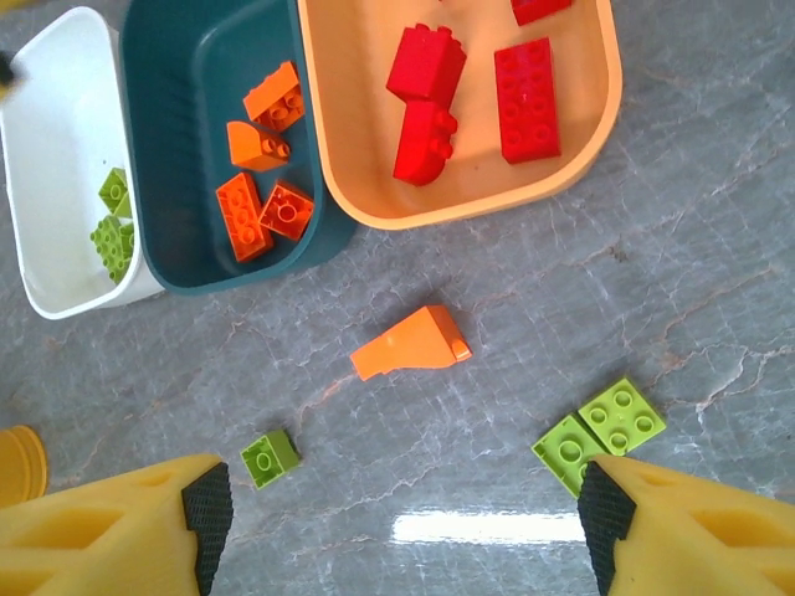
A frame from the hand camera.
### If the small green brick at pixel 271,458 got shoved toward the orange wedge at pixel 410,344, would it move to the right from the camera's view?
yes

### If an outpainting tool extended the scene outward past the small green brick at pixel 271,458, away from the orange wedge at pixel 410,344, which border would grow, left or right?
left

